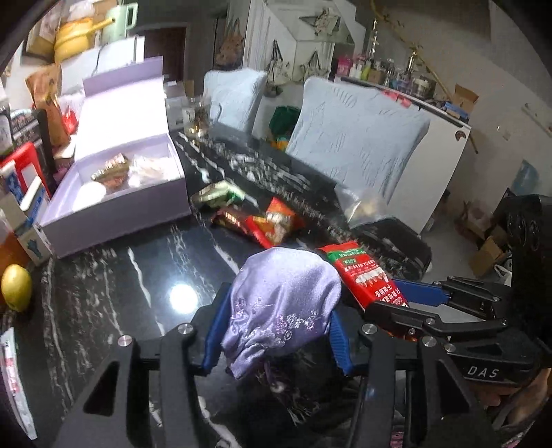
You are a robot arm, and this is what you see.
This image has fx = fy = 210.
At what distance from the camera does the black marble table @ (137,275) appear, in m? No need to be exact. 0.19 m
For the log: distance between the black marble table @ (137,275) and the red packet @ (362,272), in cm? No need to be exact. 22 cm
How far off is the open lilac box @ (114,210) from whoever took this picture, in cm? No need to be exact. 20 cm
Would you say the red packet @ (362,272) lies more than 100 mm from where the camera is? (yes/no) Yes
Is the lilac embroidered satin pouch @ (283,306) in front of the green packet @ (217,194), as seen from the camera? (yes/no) Yes
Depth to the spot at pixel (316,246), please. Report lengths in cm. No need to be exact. 25 cm
